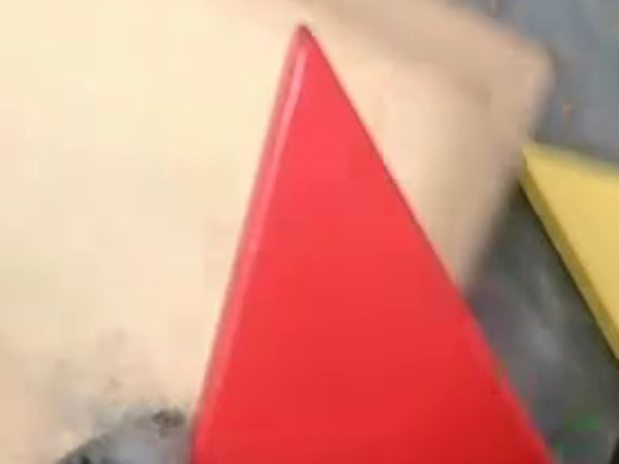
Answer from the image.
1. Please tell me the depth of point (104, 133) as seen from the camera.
18 cm from the camera.
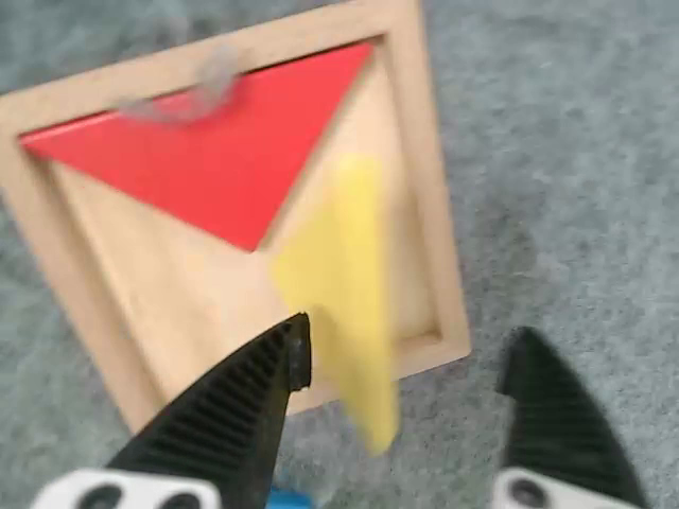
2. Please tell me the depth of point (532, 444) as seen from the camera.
8 cm from the camera.
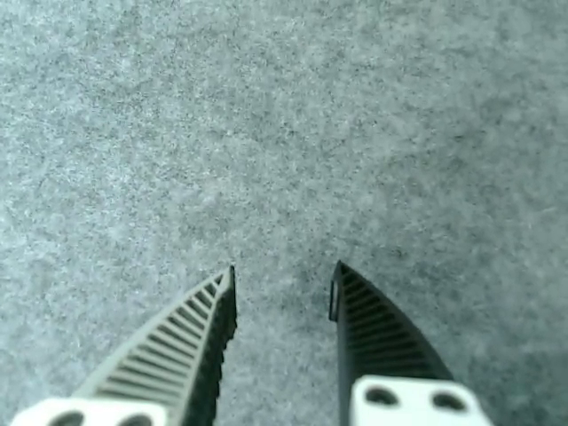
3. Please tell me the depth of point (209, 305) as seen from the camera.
11 cm from the camera.
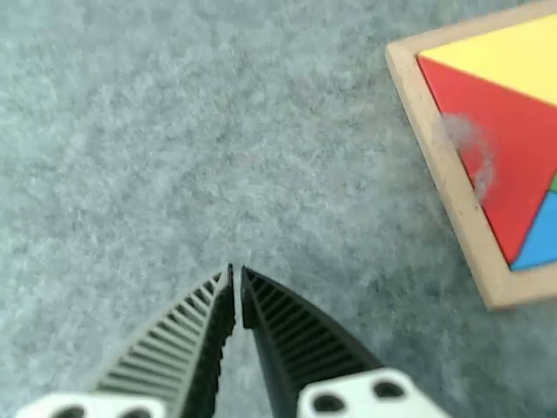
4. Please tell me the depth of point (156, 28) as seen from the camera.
22 cm from the camera.
